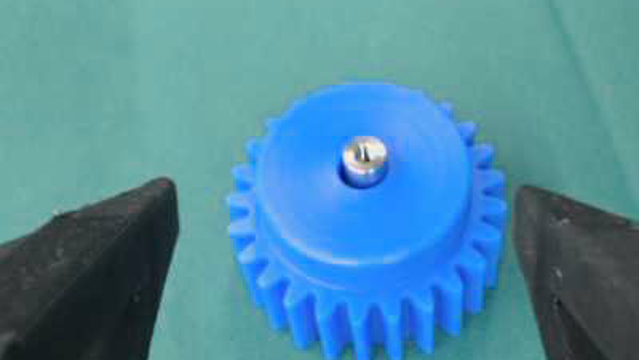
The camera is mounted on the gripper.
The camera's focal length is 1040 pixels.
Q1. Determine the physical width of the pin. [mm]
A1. 13

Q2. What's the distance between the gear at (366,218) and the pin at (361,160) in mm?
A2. 16

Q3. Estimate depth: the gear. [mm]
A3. 273

